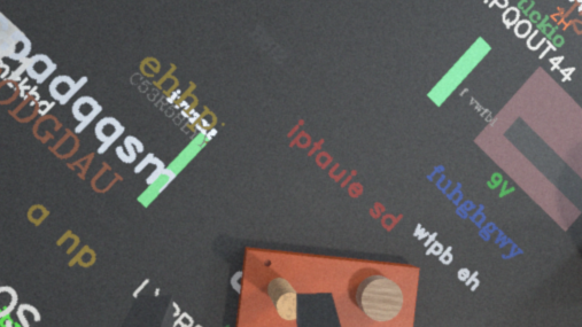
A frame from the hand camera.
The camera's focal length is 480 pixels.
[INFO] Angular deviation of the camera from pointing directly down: 10 degrees
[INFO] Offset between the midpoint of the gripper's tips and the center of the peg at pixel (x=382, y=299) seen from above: 5.0 inches
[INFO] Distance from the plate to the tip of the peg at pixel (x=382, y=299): 0.5 inches
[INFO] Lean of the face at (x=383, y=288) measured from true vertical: 90 degrees
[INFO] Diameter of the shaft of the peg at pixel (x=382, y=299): 1.2 inches
